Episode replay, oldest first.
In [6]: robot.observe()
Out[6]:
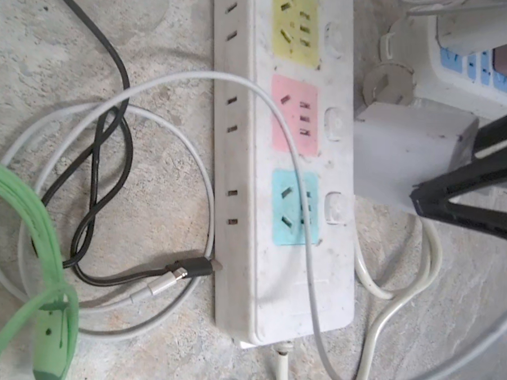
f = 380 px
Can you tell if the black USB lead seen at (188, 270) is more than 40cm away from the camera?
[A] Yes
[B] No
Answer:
B
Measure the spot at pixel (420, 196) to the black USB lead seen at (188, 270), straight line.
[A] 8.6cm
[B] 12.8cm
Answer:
B
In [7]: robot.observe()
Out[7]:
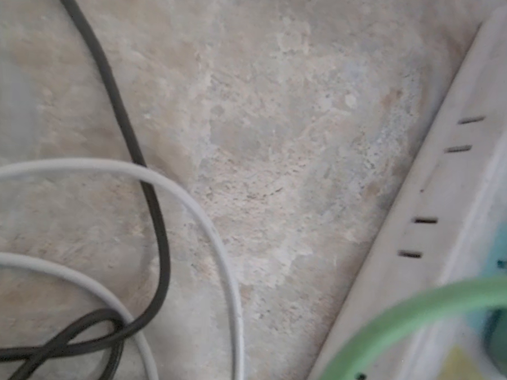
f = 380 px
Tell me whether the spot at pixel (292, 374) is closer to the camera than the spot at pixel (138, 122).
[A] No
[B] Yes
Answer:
A
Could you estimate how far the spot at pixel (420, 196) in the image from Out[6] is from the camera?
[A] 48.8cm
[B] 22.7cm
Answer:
B
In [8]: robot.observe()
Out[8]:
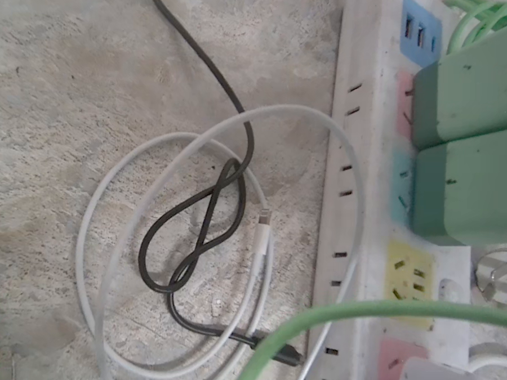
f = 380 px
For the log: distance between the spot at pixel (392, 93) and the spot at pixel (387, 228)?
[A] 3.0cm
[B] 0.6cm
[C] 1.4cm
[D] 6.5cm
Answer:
D
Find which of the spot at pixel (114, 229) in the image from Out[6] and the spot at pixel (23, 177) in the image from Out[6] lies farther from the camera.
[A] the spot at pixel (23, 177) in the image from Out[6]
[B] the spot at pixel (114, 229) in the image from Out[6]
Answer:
B
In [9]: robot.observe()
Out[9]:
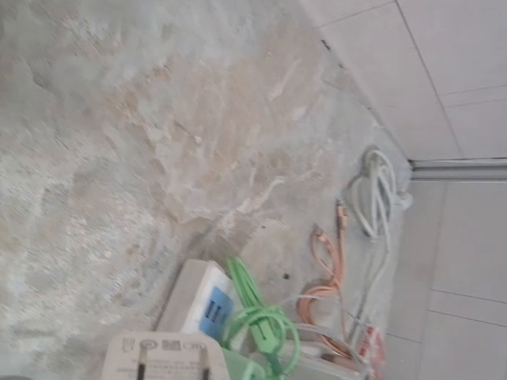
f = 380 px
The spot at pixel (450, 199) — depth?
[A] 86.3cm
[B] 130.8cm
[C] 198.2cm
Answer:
A
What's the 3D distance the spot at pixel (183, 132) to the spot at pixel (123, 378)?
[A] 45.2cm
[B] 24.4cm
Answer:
B
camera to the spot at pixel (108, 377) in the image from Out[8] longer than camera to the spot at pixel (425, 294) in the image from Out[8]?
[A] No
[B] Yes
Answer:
A
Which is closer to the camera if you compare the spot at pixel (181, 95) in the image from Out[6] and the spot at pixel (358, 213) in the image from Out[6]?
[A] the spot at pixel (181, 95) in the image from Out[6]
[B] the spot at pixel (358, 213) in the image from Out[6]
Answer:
A
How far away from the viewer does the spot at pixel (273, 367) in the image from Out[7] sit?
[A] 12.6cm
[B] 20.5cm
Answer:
A
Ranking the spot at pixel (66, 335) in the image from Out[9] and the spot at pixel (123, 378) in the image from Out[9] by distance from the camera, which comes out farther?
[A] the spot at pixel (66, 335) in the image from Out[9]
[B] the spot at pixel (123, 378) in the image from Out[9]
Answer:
A
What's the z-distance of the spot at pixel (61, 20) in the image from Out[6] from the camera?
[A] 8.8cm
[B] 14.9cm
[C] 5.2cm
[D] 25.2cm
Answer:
B
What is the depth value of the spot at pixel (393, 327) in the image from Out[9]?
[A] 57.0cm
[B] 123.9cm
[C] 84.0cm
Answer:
C
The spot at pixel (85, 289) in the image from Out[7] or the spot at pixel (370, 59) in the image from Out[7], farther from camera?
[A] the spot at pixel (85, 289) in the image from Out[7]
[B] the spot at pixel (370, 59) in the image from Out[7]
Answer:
B
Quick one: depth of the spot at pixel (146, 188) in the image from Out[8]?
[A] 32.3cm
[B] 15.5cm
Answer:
B
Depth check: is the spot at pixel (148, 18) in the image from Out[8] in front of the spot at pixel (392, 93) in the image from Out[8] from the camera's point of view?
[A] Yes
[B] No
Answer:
A
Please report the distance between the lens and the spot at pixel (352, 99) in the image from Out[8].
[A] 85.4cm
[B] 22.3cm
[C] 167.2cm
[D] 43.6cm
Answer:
B
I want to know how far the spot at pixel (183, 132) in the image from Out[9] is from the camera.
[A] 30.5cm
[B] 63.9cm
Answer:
A
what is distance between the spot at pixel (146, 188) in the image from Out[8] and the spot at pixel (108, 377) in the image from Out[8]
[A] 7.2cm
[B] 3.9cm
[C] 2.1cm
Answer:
A
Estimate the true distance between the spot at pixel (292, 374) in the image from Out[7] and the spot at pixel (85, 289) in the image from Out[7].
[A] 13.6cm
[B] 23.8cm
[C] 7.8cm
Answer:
C
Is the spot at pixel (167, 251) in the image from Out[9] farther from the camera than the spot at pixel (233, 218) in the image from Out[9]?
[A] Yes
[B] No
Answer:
B
